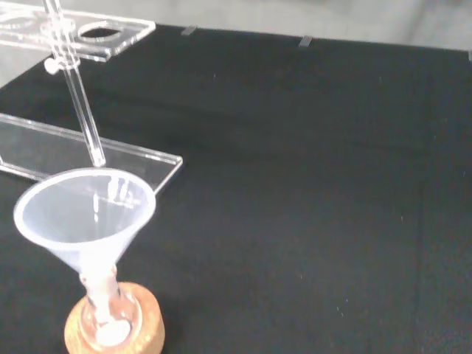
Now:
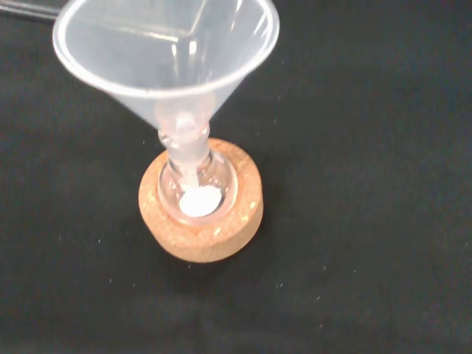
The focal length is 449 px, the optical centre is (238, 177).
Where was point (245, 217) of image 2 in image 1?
[140, 348]
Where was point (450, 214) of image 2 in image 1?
out of view
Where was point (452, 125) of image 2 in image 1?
[321, 292]
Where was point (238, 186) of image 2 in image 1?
[142, 322]
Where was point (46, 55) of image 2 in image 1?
hidden
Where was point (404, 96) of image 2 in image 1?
[291, 266]
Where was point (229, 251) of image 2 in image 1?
out of view
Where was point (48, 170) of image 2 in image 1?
[10, 299]
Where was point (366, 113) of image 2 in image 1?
[260, 276]
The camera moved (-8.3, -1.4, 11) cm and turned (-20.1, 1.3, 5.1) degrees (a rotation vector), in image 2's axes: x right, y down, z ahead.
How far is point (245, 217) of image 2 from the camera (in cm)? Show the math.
Same point in image 1: (140, 348)
Lens distortion: small
With the camera's turn undone = (140, 348) rotated by (20.1, -1.3, -5.1) degrees = (144, 191)
Shift in x = 144 - 245 = -101 px
Pixels from centre = 144 - 238 = -94 px
Depth = (focal length * move right - pixels from centre * move ahead) / shift = (449 * (-8.3) - (-94) * 11) / (-101) = (-3726.7 - (-1034)) / (-101) = -2692.7 / (-101) = 26.7 cm
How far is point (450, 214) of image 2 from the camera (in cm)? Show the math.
Same point in image 1: out of view, so can't triangulate
Depth by eye: about 29.3 cm
